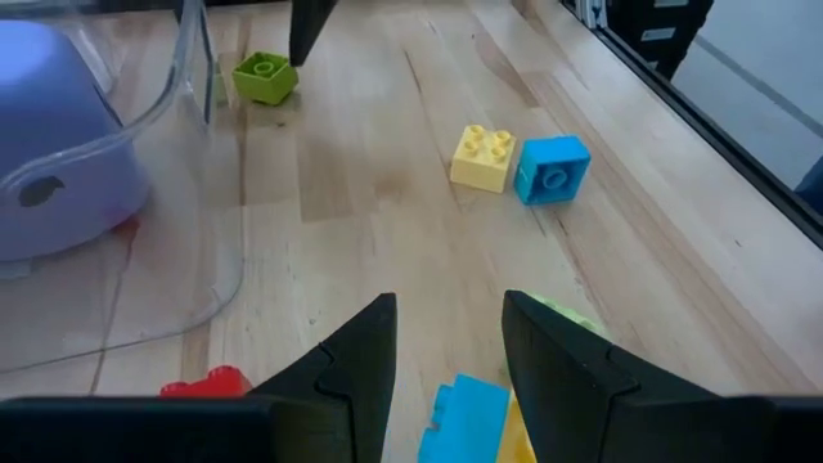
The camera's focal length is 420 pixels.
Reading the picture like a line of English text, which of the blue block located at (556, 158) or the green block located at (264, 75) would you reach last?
the blue block
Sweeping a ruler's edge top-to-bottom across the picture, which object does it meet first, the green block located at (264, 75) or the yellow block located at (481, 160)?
the green block
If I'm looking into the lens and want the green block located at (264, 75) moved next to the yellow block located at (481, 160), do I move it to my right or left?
left
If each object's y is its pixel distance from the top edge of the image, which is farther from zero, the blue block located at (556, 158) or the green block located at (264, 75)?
the blue block
